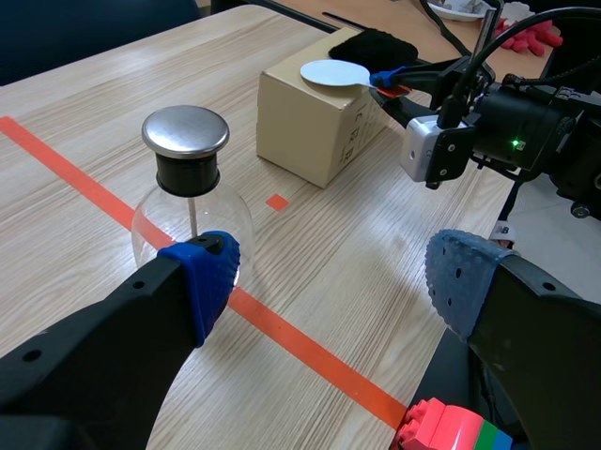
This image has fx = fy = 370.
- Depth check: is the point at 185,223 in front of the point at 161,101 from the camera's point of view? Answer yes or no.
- Yes.
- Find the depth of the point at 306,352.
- 11.6 inches.
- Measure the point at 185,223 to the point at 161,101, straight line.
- 12.1 inches.
